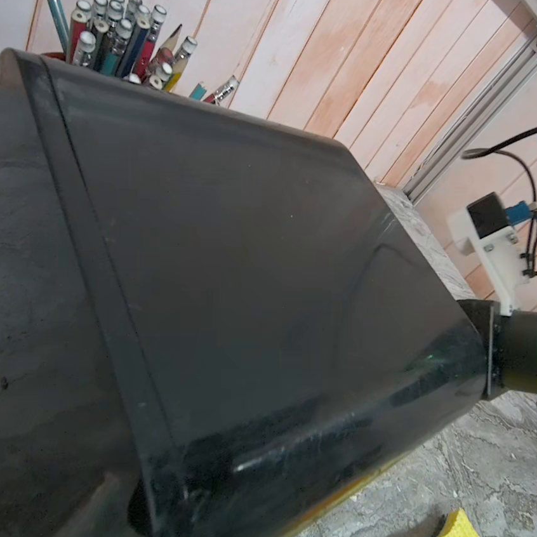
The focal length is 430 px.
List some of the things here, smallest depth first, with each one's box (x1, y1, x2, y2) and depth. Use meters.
- pencil: [72, 31, 96, 67]; 0.216 m
- pencil: [102, 18, 133, 76]; 0.222 m
- pencil: [118, 3, 151, 77]; 0.225 m

